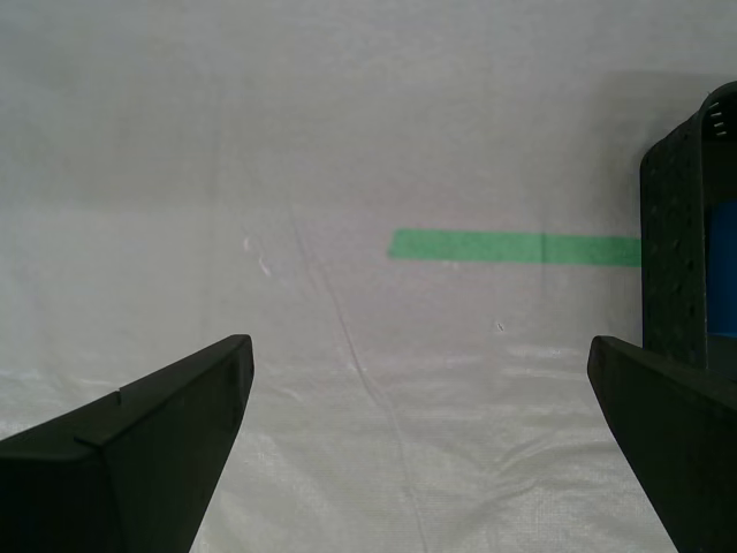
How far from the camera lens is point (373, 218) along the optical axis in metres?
0.28

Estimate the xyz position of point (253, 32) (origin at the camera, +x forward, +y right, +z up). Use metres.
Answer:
(0.287, -0.079, 0.159)

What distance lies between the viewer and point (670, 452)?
80mm

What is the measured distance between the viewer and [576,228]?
27.6 cm

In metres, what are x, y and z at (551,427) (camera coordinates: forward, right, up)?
(0.265, 0.102, -0.087)

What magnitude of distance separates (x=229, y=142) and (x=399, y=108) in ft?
0.35

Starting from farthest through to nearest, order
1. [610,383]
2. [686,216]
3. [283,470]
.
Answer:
[283,470], [686,216], [610,383]

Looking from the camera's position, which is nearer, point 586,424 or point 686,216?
point 686,216

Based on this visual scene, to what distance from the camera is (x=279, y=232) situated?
274 millimetres

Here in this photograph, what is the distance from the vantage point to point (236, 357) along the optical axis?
0.10m

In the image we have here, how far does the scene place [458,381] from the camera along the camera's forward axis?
0.27m

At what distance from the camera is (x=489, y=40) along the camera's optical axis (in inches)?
11.36

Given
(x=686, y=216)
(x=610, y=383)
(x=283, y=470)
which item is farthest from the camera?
(x=283, y=470)

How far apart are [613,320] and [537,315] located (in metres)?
0.05

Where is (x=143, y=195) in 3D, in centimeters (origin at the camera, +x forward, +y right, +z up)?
(27.6, -14.4, 5.3)

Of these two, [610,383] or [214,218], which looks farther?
[214,218]

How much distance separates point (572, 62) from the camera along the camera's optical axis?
0.29 m

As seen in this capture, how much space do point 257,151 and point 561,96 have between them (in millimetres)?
194

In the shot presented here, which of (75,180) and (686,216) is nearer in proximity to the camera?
(686,216)

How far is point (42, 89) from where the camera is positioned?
0.28 meters

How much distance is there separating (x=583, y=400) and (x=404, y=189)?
165mm

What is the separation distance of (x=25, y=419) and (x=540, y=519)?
12.03 inches

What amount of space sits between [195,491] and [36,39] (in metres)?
0.34
